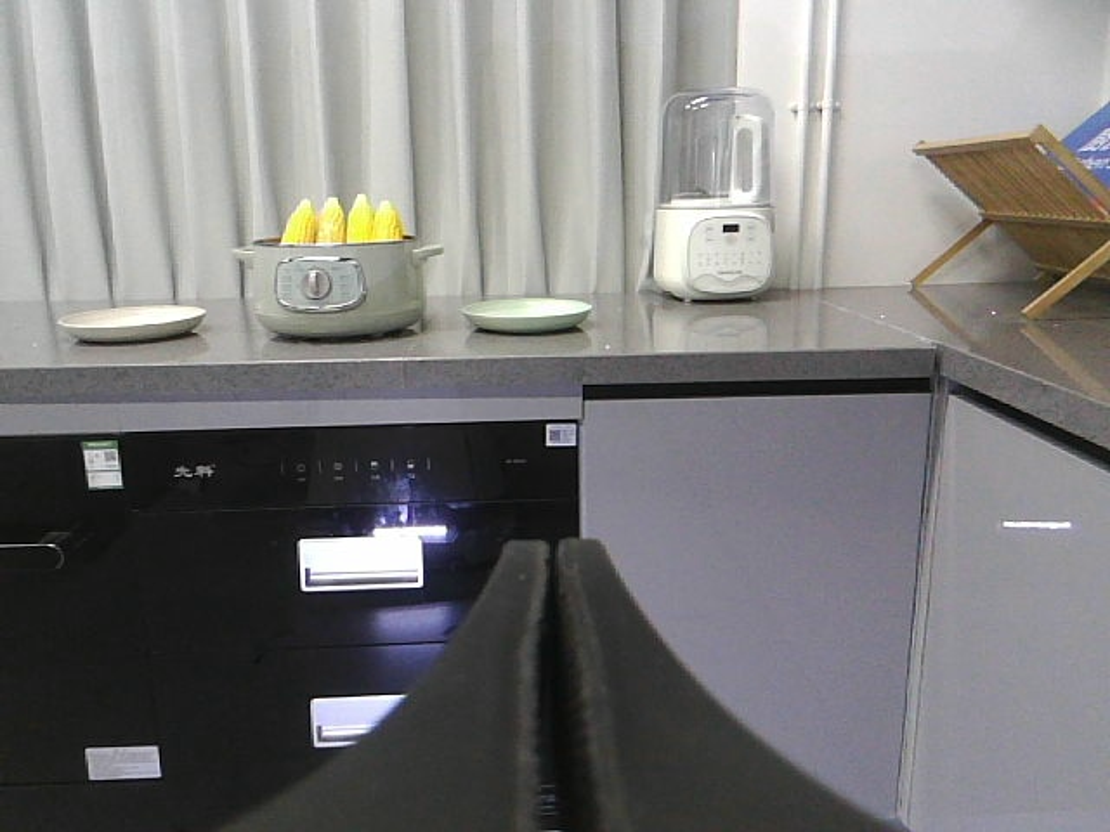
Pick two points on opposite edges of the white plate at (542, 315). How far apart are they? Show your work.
Real size ≈ 17.5 cm
Opposite edges: (467, 315), (587, 315)
Size in pixels = 587 − 467 = 120 px
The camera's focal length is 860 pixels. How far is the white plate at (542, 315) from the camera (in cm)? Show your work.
Depth = focal length × real size / size in pixels = 860 × 17.5 / 120 = 125.4 cm
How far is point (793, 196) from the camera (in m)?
1.69
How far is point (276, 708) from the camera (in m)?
1.21
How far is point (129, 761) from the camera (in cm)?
122.2
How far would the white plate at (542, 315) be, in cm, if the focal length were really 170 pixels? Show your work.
Depth = focal length × real size / size in pixels = 170 × 17.5 / 120 = 24.8 cm
